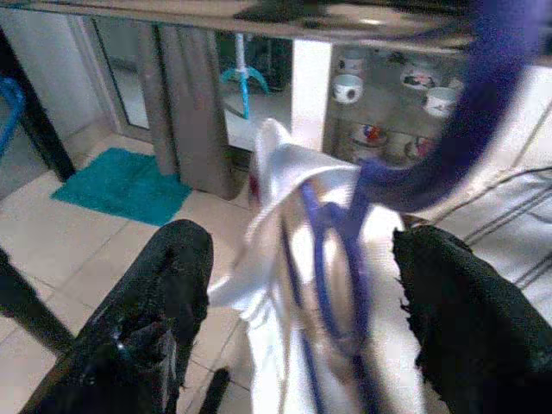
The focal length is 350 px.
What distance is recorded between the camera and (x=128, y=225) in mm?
1188

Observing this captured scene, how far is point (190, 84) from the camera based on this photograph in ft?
3.09

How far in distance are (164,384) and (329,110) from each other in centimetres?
58.8

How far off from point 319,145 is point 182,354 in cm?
58.9

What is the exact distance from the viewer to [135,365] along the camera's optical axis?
61 mm

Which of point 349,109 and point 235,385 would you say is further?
point 235,385

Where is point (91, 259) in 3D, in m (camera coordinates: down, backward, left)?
(0.179, -1.092, 0.572)

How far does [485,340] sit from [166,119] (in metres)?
1.11

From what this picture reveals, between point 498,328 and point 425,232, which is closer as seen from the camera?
point 498,328

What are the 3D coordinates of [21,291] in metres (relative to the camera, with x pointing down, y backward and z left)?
(0.074, -0.288, 0.208)

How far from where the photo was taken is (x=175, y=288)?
74mm

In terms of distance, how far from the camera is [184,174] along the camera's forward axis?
121.1 centimetres

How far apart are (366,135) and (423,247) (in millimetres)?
603

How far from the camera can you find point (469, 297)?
70mm

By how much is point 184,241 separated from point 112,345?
0.03m

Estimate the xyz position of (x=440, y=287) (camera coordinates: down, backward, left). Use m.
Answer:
(0.020, -0.080, -0.038)

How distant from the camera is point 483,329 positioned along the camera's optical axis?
0.218 ft

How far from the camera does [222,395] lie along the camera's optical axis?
838mm

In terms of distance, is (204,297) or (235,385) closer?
(204,297)

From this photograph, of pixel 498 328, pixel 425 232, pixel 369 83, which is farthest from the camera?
pixel 369 83

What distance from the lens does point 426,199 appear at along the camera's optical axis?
0.240ft

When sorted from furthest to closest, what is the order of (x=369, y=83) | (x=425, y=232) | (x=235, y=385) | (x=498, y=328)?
1. (x=235, y=385)
2. (x=369, y=83)
3. (x=425, y=232)
4. (x=498, y=328)
